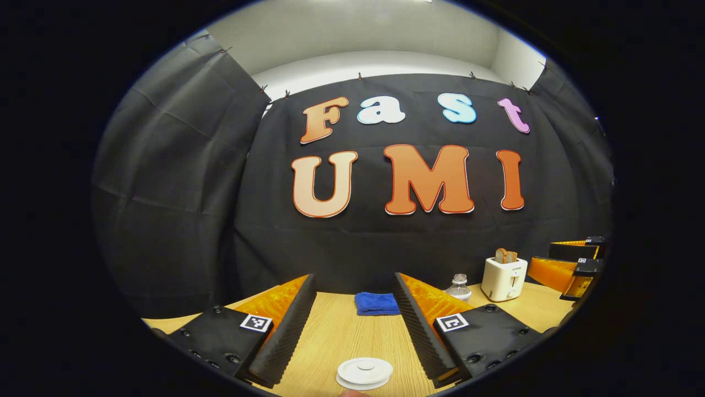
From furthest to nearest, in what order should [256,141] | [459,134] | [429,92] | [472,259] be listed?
[256,141], [429,92], [459,134], [472,259]

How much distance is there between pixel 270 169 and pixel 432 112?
89.3 cm

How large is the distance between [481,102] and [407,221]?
89.5 cm

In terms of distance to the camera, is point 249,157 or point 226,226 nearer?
point 226,226

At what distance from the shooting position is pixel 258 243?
2.452ft

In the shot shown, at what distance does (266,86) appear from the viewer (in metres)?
1.01

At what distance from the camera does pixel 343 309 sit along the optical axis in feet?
1.68

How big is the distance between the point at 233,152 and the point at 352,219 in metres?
0.72

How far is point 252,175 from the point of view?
0.83 meters

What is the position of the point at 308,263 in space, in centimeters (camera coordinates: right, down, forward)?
(-19.2, 30.7, 68.9)

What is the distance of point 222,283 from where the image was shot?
0.55 meters

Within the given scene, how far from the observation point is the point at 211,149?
22.86 inches

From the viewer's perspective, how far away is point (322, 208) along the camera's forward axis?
2.380 feet

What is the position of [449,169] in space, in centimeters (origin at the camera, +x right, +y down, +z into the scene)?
(38.8, -13.8, 62.5)

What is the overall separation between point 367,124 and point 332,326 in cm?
93.2

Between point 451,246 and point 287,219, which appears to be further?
point 287,219

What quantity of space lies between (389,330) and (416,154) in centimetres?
72.2

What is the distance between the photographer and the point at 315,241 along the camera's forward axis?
2.300 ft

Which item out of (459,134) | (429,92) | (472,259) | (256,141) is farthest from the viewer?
(256,141)

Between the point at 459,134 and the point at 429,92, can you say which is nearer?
the point at 459,134

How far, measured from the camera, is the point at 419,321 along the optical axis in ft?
0.23

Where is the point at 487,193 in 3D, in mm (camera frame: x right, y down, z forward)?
(551, -28, 568)

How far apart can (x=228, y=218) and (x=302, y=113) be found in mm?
784
